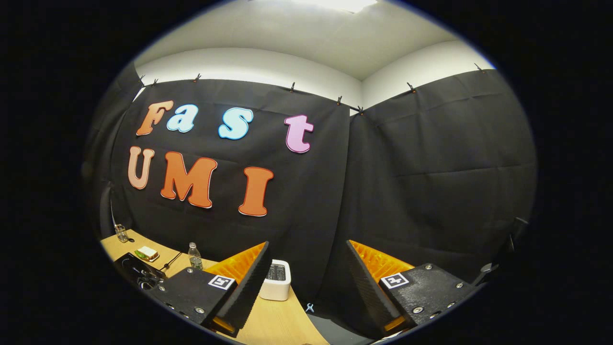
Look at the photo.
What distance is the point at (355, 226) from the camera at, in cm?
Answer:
The depth is 90.0 cm.
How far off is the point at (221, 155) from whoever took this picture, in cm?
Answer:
Estimated at 80.5 cm.
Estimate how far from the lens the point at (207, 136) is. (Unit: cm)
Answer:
About 78.9 cm.
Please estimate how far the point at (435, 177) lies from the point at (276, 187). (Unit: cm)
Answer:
Roughly 82.2 cm in a straight line.
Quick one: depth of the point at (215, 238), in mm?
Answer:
Roughly 770 mm from the viewpoint.
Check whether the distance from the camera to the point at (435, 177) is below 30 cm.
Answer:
Nope.
